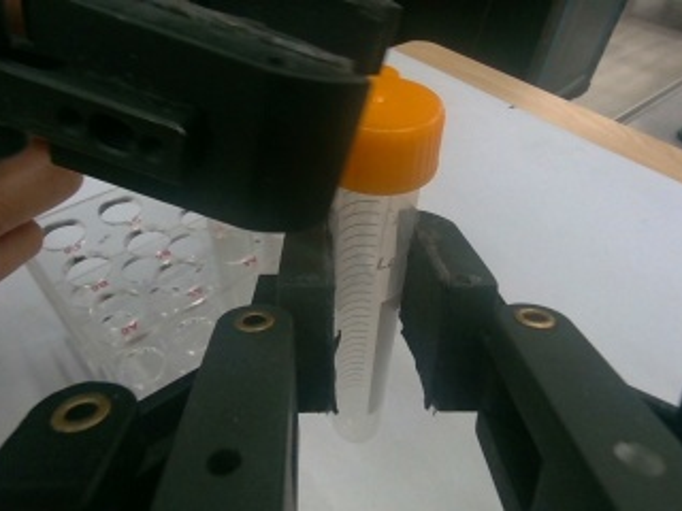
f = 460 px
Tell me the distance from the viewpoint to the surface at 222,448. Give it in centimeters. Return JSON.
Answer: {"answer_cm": 4.9}
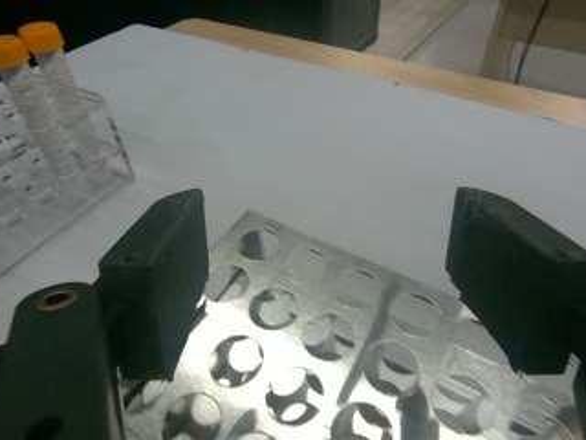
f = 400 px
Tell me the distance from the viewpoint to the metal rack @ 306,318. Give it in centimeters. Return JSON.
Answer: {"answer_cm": 14.5}
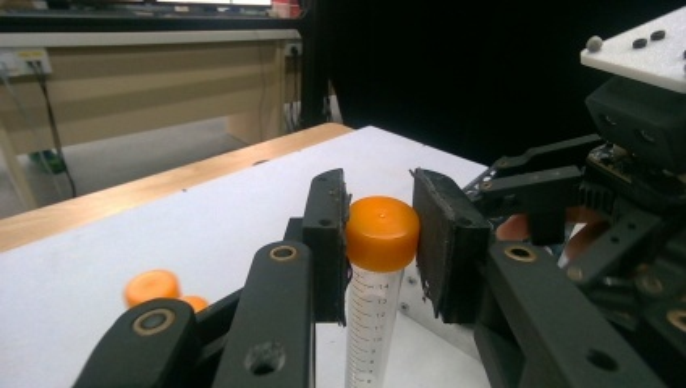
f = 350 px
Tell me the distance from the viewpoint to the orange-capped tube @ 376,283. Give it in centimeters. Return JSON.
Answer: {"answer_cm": 9.1}
